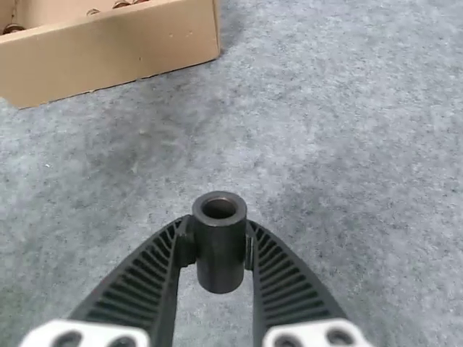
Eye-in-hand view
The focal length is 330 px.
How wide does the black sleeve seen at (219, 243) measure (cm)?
Close to 1.9 cm.
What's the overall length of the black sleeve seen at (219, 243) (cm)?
I'd guess 4.1 cm.
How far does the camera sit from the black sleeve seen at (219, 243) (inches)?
4.5 in, roughly.
